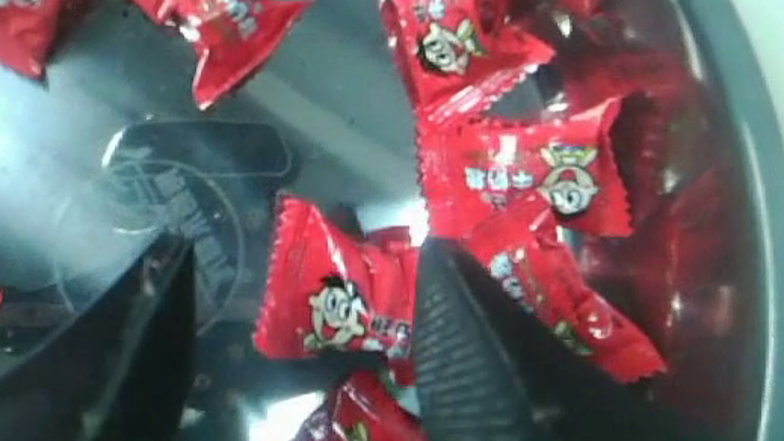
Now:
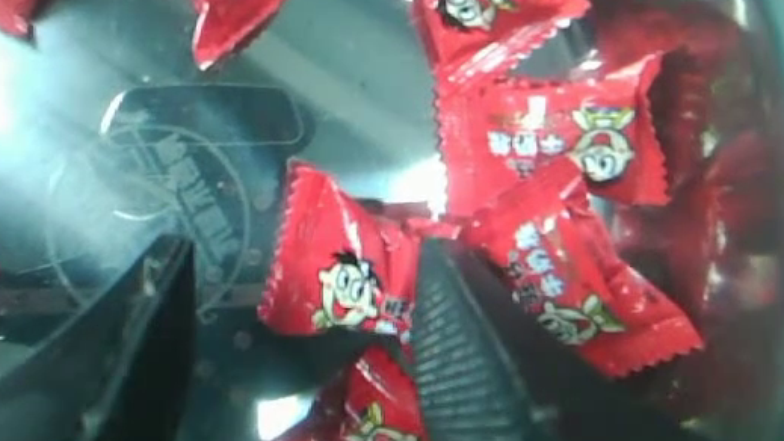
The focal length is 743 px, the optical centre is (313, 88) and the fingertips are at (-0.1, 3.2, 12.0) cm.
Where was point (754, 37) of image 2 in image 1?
[705, 84]
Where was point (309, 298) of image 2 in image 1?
[299, 323]
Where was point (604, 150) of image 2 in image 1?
[571, 185]
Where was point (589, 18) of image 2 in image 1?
[556, 65]
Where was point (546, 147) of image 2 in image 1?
[517, 182]
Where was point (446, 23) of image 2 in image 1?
[425, 68]
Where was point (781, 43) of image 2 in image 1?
[727, 90]
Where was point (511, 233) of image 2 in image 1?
[486, 262]
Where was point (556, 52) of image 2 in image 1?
[526, 94]
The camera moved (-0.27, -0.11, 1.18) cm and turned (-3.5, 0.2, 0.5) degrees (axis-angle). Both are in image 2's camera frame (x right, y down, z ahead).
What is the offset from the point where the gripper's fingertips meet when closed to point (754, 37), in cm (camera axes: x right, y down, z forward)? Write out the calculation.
Match in image 1: (705, 84)
Lens distortion: small
Corrected for the turn = (705, 84) rotated by (3.5, -0.2, -0.5) degrees = (702, 35)
Disparity in x = 702 - 754 = -52 px
Pixels from centre = 702 - 313 = 389 px
Depth = (focal length × move right - pixels from centre × move ahead) / disparity = (743 × (-0.27) - 389 × 1.18) / (-52) = (-200.61 - 459.02) / (-52) = -659.63 / (-52) = 12.7 cm
Right of the camera = (x - centre x) × depth / focal length = (754 - 313) × 12.7 / 743 = 7.5 cm
Down from the camera = (y - centre y) × depth / focal length = (37 - 88) × 12.7 / 743 = -0.9 cm
From the fingertips = (right, down, depth) - fingertips = (7.5, -0.9, 12.7) - (-0.1, 3.2, 12.0) = (7.6, -4.1, 0.7) cm
Between the fingers? no
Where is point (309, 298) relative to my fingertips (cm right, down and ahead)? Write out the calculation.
Match in image 1: (299, 323)
Lens distortion: small
Corrected for the turn = (299, 323) rotated by (3.5, -0.2, -0.5) degrees = (298, 274)
Disparity in y = 274 - 298 = -24 px
Pixels from centre = 274 - 88 = 186 px
Depth = (focal length × move down - pixels from centre × move ahead) / disparity = (743 × (-0.11) - 186 × 1.18) / (-24) = (-81.73 - 219.48) / (-24) = -301.21 / (-24) = 12.6 cm
Right of the camera = (x - centre x) × depth / focal length = (309 - 313) × 12.6 / 743 = -0.1 cm
Down from the camera = (y - centre y) × depth / focal length = (298 - 88) × 12.6 / 743 = 3.6 cm
From the fingertips = (right, down, depth) - fingertips = (-0.1, 3.6, 12.6) - (-0.1, 3.2, 12.0) = (0.0, 0.4, 0.6) cm
Between the fingers? yes
